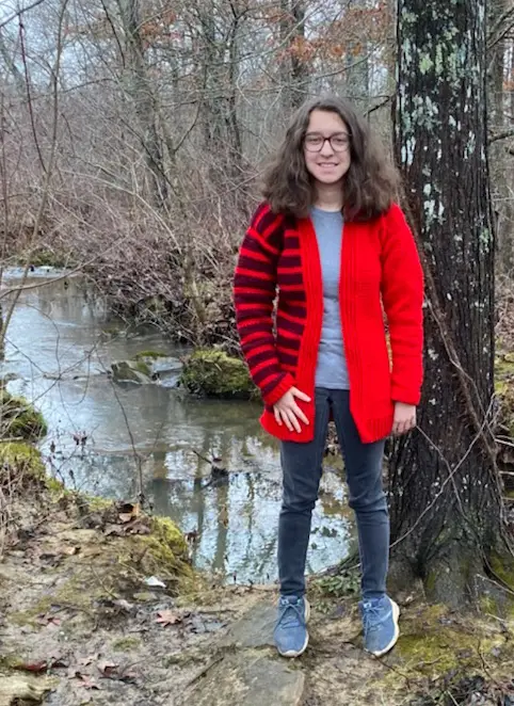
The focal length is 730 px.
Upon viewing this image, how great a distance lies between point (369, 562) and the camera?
2.92 metres

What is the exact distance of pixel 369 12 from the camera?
1228 centimetres

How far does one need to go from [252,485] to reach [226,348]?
3.82 m

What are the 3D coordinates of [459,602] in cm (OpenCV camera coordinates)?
(87, 107, 313)

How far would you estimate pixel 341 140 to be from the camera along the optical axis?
2.62 metres

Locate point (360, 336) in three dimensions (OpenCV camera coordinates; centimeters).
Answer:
(38, -6, 265)

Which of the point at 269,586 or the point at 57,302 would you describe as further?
the point at 57,302

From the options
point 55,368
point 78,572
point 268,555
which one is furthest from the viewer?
point 55,368

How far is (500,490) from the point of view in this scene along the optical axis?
337 cm

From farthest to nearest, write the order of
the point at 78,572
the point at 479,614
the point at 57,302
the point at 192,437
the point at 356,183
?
the point at 57,302
the point at 192,437
the point at 78,572
the point at 479,614
the point at 356,183

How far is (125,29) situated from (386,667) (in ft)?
40.6

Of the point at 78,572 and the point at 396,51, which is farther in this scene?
the point at 78,572

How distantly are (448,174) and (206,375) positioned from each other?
669cm

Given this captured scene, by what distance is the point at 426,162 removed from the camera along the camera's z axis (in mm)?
3072

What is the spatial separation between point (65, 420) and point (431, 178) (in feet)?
20.5

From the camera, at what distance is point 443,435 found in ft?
10.5

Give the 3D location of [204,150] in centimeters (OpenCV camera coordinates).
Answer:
(-93, -355, 1281)

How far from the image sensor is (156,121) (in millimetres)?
11969

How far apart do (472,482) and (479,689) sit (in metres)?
0.88

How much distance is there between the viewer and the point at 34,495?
488 centimetres

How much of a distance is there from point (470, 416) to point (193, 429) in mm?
5428

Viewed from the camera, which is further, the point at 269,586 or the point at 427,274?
the point at 269,586

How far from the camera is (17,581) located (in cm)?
377
